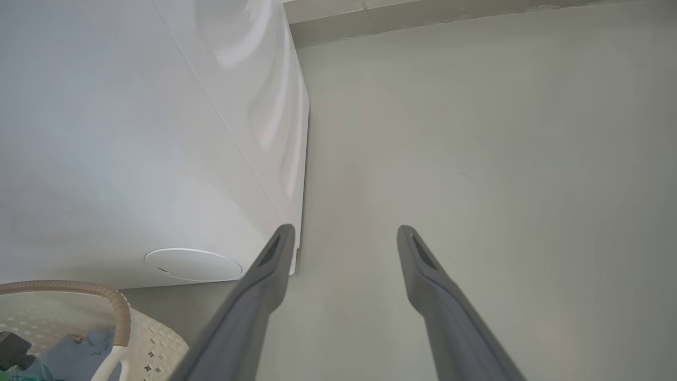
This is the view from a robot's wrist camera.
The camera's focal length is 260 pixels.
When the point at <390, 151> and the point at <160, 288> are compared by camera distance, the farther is the point at <390, 151>.
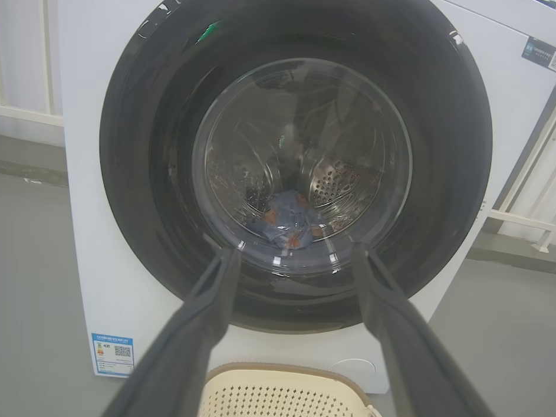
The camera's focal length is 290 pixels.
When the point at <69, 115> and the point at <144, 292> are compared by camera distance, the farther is the point at <144, 292>.
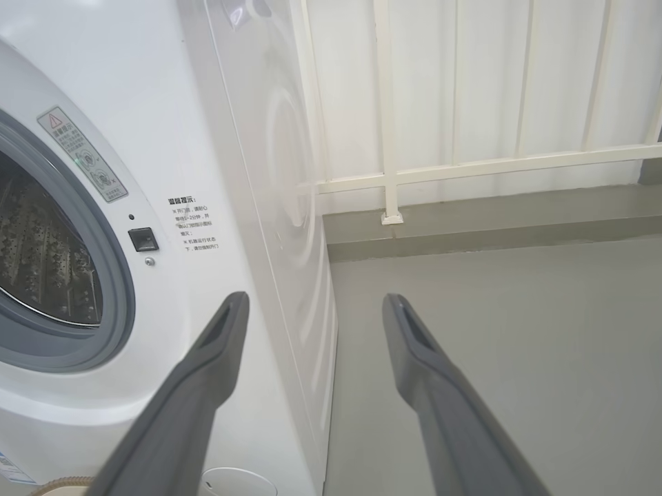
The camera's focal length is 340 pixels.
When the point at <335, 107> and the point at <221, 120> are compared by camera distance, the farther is the point at <335, 107>.
